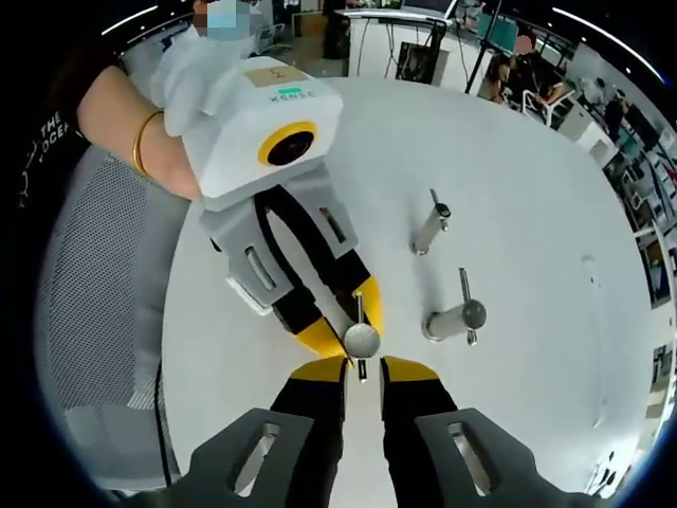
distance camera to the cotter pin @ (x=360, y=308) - 13.4 centimetres
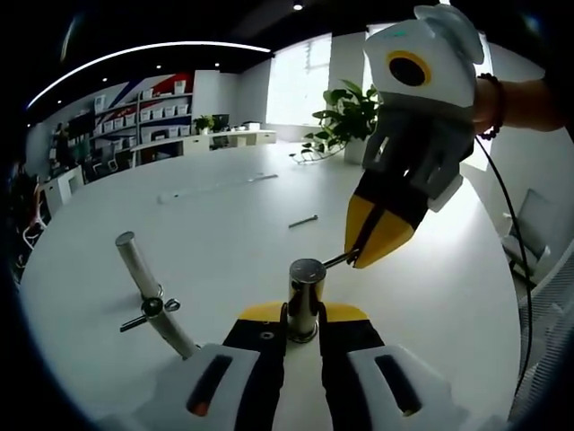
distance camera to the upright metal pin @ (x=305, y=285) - 9.4 centimetres
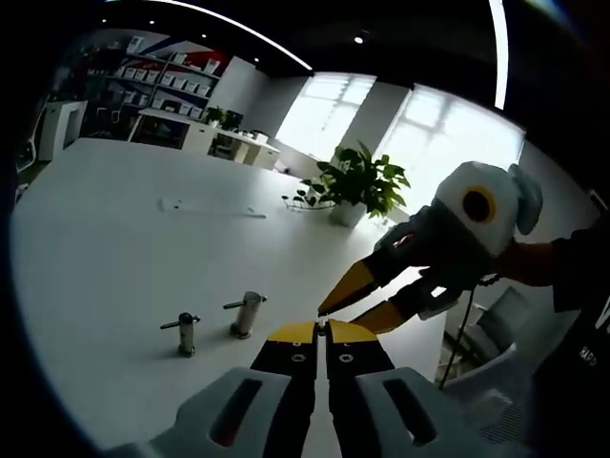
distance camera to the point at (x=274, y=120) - 434.3 centimetres
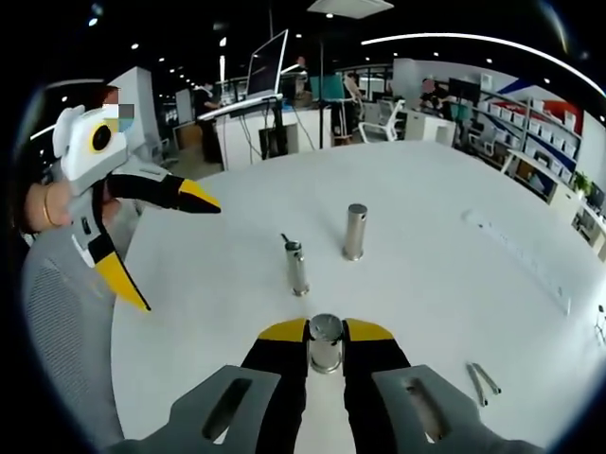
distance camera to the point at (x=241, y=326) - 16.3 centimetres
